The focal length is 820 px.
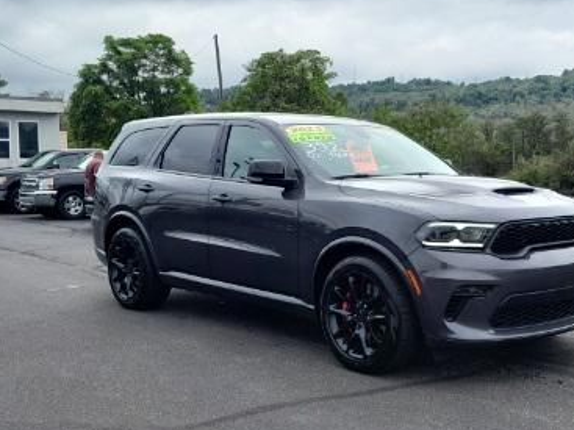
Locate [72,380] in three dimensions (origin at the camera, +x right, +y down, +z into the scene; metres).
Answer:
(-1.39, 1.08, 5.40)

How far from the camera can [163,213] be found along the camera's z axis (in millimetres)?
7152

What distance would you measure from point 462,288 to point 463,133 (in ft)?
222

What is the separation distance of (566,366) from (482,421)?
4.28ft

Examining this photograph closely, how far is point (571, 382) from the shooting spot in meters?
4.99

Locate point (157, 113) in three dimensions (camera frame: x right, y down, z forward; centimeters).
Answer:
(-691, -542, 4486)

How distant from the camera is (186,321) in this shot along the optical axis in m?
7.17

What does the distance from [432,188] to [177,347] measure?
2.27 metres

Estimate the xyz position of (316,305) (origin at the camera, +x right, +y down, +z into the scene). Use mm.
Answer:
(209, 635, 5712)

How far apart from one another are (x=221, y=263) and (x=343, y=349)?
1517mm

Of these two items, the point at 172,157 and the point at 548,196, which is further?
the point at 172,157

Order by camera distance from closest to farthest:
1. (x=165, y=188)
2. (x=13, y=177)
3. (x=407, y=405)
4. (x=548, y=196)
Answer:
(x=407, y=405), (x=548, y=196), (x=165, y=188), (x=13, y=177)

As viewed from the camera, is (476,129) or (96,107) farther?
(476,129)

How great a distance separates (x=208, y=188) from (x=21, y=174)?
1706 cm

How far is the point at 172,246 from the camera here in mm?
7078

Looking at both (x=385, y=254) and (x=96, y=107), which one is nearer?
(x=385, y=254)

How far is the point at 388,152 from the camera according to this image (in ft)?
21.4

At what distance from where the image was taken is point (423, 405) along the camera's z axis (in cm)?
463

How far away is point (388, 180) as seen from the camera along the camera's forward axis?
5.78 metres

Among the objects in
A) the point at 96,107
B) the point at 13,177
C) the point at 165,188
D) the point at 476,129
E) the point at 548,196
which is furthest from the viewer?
the point at 476,129

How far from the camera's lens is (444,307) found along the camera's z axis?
490cm

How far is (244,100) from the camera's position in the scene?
46.5m

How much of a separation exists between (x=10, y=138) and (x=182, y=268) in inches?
904
